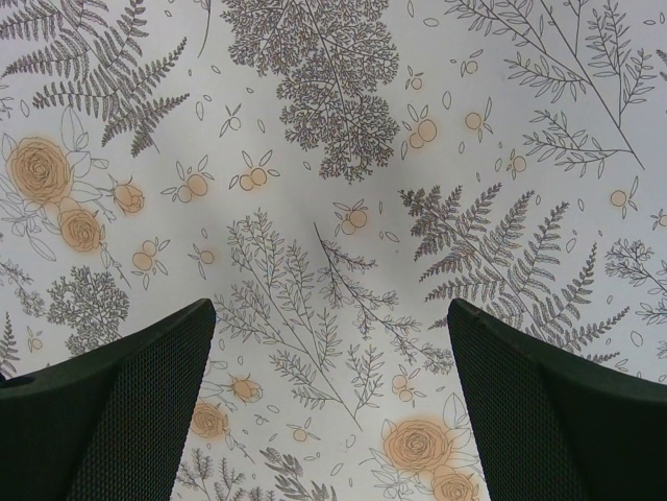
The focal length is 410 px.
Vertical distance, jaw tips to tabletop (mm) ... 91
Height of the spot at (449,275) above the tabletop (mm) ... 0
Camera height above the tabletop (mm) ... 230
